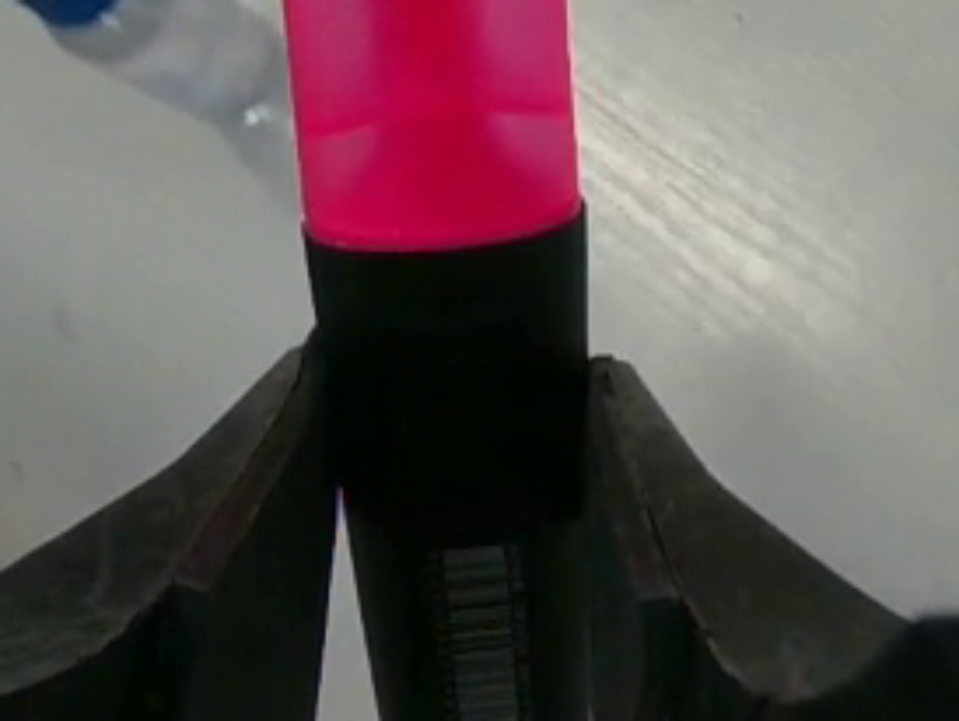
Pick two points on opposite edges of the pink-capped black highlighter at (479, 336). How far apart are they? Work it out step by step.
True size ≈ 2.6 cm
Edges: (320, 350), (585, 328)
Apparent size = sqrt((585 - 320)^2 + (350 - 328)^2) = 266 px
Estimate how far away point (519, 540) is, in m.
0.141
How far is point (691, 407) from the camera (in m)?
0.334
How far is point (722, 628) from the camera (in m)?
0.077
